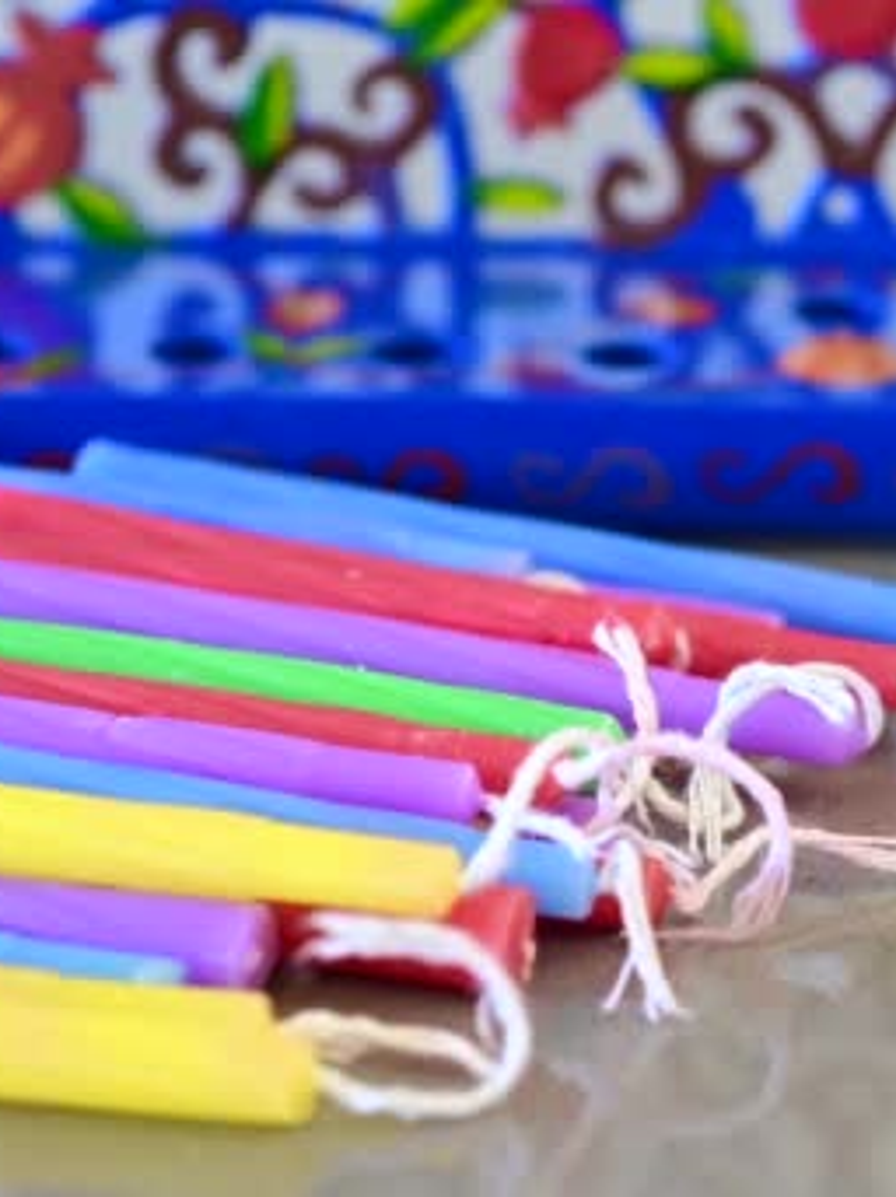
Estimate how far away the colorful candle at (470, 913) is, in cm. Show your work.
Edges: (279, 958), (536, 935)
True size ≈ 2.3 cm
Size in the image = √((536 − 279)² + (958 − 935)²) = 258 px
Focal length ≈ 5650 px
Depth = focal length × true size / size in the image = 5650 × 2.3 / 258 = 50.4 cm
